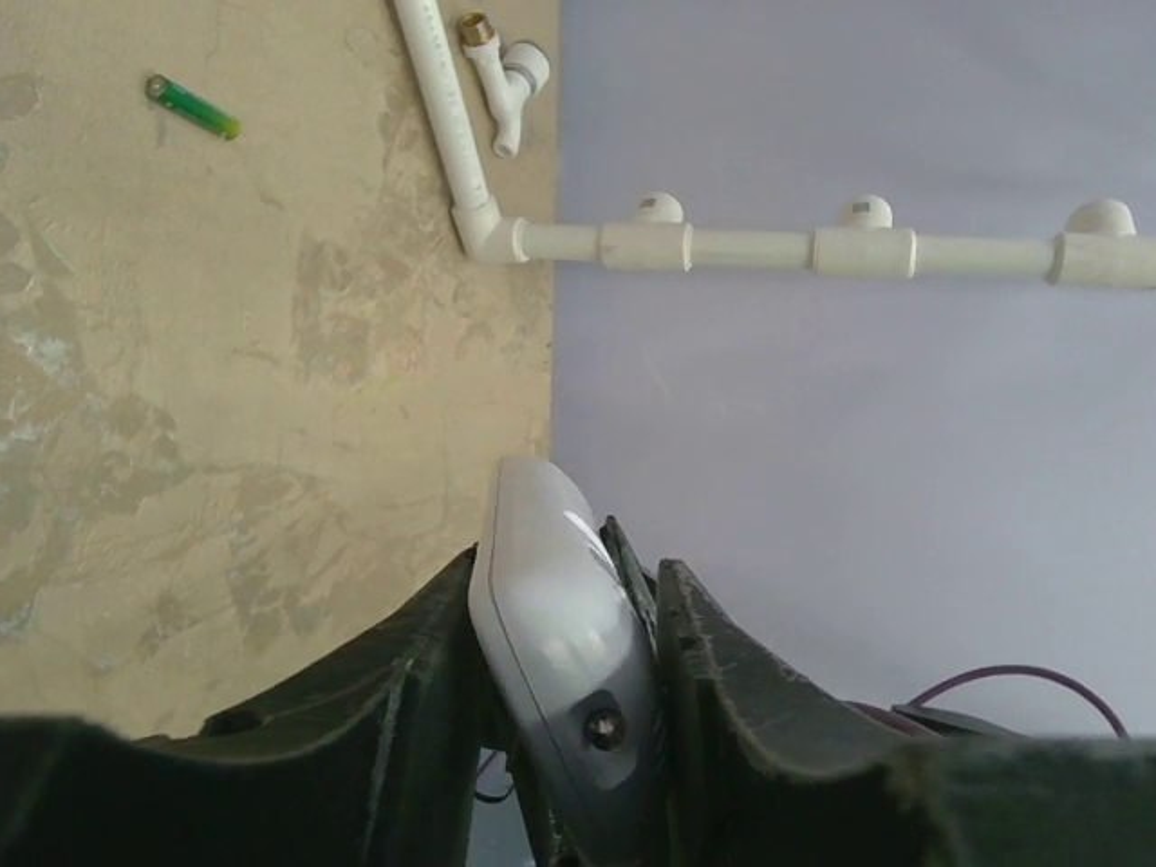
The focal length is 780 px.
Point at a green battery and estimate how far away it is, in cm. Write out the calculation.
Location: (163, 89)
Endpoints: (147, 81), (238, 132)
Span in pixels = √((238 - 147)² + (132 - 81)²) = 104 px
Real span ≈ 4.3 cm
Distance = focal length × real span / span in pixels = 780 × 4.3 / 104 = 32.2 cm
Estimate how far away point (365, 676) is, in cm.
8.6
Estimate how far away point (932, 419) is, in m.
0.776
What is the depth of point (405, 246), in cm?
51.9
